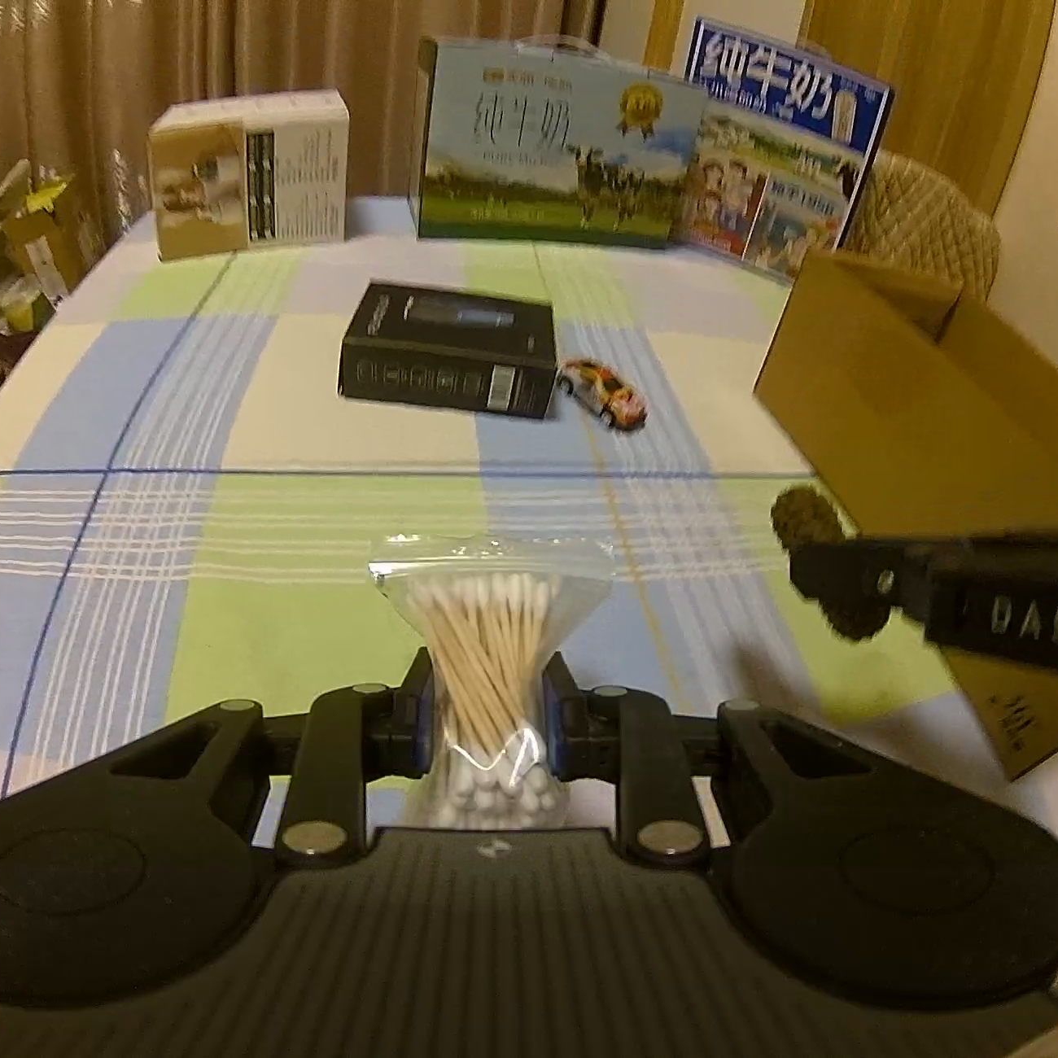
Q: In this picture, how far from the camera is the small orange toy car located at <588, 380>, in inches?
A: 15 in
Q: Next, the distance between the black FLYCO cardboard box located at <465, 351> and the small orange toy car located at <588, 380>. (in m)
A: 0.09 m
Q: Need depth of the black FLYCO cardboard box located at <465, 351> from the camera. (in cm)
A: 34 cm
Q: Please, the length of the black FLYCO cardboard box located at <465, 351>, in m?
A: 0.12 m
